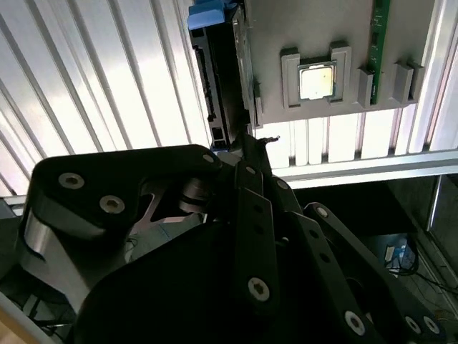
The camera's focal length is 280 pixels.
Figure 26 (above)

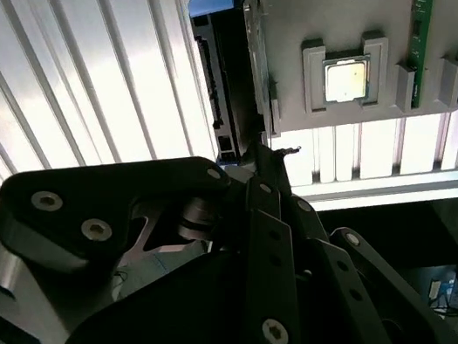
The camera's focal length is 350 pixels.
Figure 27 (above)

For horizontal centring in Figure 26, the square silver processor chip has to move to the left.
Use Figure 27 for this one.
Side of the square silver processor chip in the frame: right.
